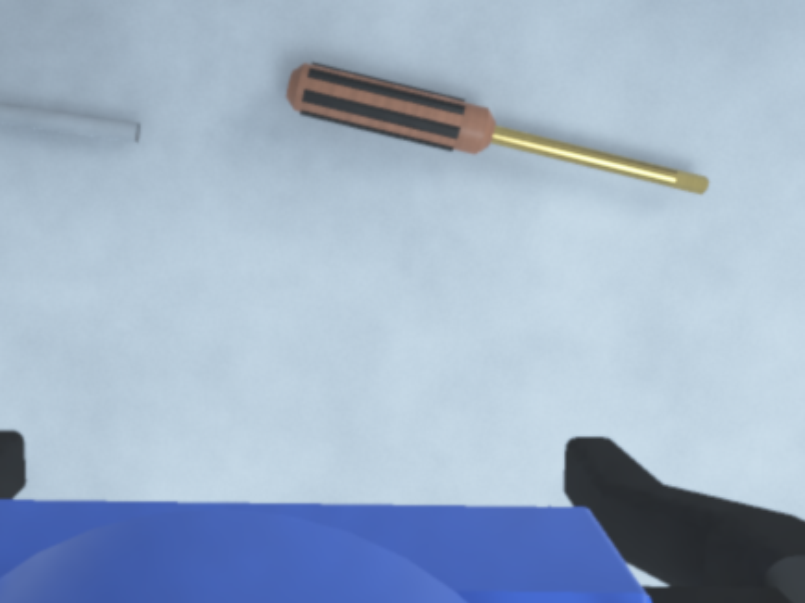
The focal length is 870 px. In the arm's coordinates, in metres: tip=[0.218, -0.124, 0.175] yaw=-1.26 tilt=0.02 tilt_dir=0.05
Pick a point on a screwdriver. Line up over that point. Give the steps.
Screwdriver: pixel (448, 123)
Going straight down, the gripper lands at: (313, 351)
Offset right in the picture ≈ 0.038 m
Offset up in the picture ≈ 0.070 m
Picture right, in the arm's axes = (cos(yaw), sin(yaw)) = (cos(-1.26), sin(-1.26)) = (0.306, -0.952)
Picture up, in the arm's axes = (-sin(yaw), cos(yaw)) = (0.952, 0.306)
Move = offset right × picture right + offset up × picture up = 0.038 × (0.306, -0.952) + 0.070 × (0.952, 0.306) = (0.078, -0.015) m
Target = tip + move = (0.218, -0.124) + (0.078, -0.015) = (0.296, -0.139) m
Length of the move = √(0.078² + (-0.015)²) = 0.079 m
Lined up before the move (within 0.02 m)? 0.079 ≥ 0.02, so no
